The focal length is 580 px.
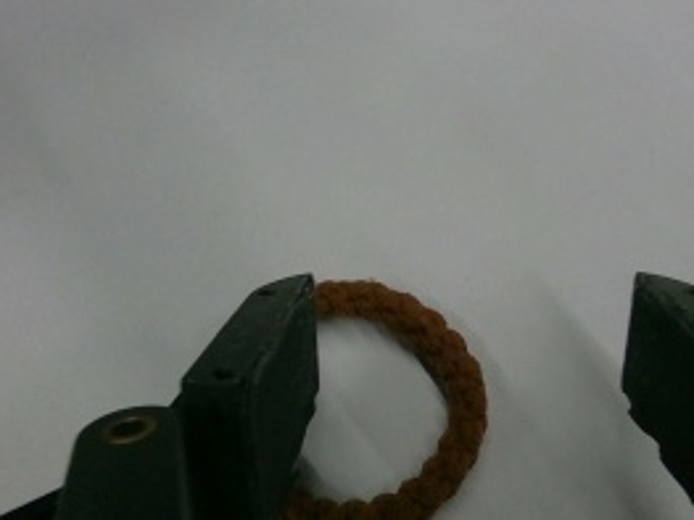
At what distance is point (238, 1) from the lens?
0.177 meters

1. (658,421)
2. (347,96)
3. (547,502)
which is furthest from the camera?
(347,96)

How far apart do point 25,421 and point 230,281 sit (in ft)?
0.160

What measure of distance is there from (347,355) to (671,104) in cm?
10.4

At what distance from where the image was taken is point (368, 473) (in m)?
0.108

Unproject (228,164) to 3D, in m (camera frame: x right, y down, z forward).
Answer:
(-0.029, -0.023, 0.148)

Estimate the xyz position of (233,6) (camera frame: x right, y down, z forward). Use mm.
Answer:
(-32, -74, 176)

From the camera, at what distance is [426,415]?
11.2 centimetres

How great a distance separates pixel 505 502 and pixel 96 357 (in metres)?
0.089

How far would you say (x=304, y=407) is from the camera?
8.9cm

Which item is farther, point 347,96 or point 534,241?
point 347,96

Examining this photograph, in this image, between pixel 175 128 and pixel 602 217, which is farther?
pixel 175 128

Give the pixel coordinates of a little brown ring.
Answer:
(402, 405)

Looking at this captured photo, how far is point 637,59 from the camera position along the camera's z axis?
14.7cm

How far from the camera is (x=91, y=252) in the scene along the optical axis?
142 mm

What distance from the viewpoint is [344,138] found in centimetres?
14.7

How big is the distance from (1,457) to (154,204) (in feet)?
0.203

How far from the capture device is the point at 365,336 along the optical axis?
12.1 centimetres
